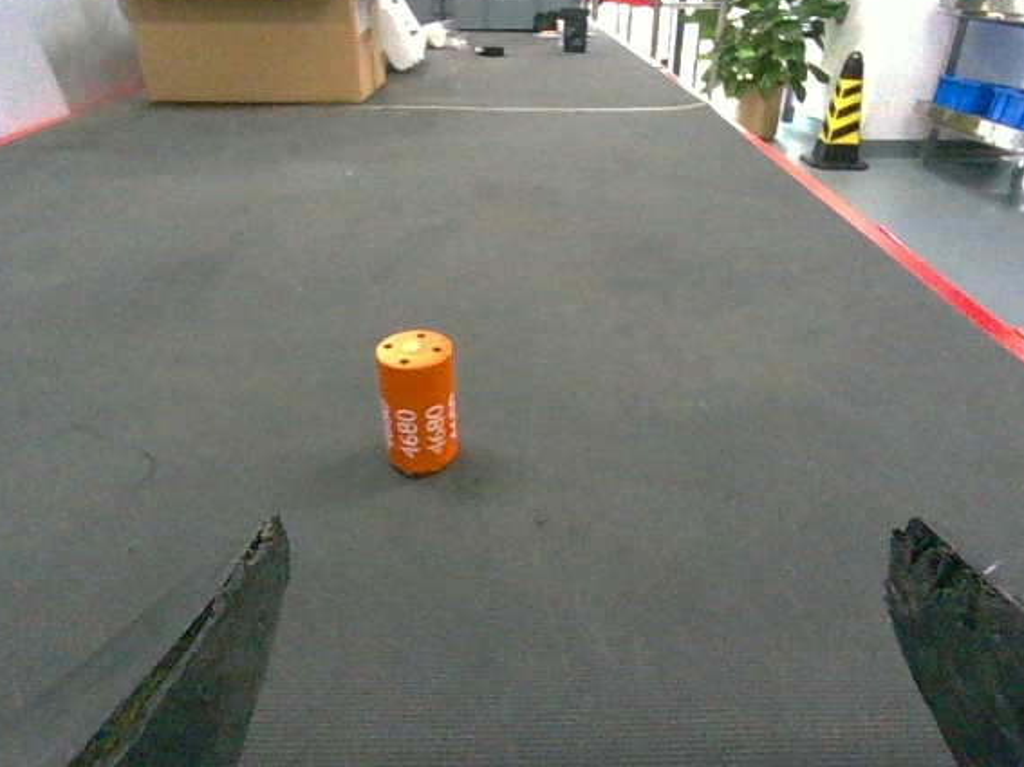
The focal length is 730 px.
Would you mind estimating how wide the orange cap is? around 4.3 cm
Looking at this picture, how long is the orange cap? around 8.7 cm
